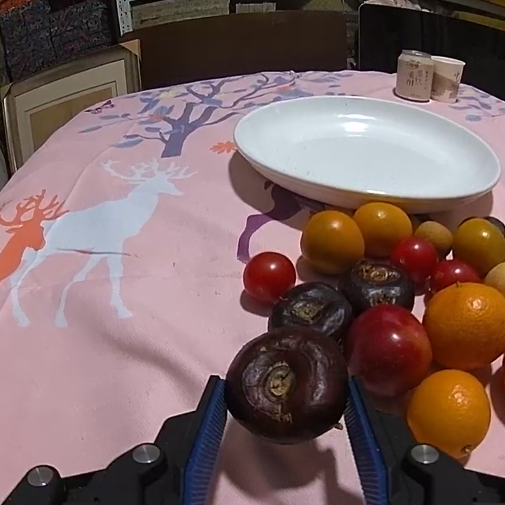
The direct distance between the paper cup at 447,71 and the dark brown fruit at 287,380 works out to 0.653 m.
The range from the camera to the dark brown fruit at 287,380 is 0.110 m.
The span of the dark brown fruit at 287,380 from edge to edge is 0.038 m.
